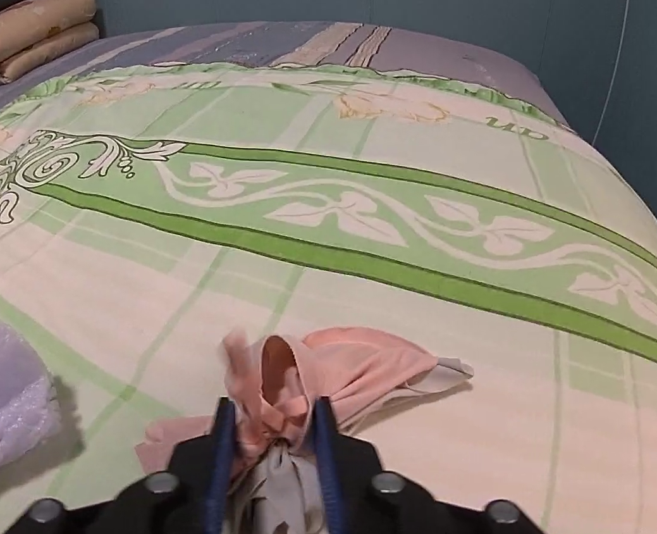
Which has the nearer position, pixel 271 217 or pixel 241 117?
pixel 271 217

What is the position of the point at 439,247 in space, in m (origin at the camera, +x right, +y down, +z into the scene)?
(0.058, -0.011, 0.195)

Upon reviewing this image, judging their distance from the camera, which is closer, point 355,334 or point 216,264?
point 355,334

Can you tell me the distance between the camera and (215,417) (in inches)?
3.85

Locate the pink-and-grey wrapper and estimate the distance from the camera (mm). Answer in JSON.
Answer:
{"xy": [276, 405], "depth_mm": 115}

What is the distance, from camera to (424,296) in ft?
0.565

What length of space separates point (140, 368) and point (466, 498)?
13.9 cm

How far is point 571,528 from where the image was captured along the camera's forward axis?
0.092 metres

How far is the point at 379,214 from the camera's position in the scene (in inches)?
8.47

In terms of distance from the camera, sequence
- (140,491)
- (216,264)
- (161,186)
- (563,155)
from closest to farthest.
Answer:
1. (140,491)
2. (216,264)
3. (161,186)
4. (563,155)

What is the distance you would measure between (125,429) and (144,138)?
0.895 ft

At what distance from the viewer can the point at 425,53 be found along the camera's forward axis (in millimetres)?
793

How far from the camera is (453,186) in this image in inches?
9.21

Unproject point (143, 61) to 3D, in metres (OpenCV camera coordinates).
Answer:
(-0.426, -0.519, 0.775)

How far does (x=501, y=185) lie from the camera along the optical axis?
0.780 ft

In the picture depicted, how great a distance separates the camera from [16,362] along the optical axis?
0.353 ft

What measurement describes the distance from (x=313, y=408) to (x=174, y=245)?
137 mm

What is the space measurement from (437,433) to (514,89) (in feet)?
2.397
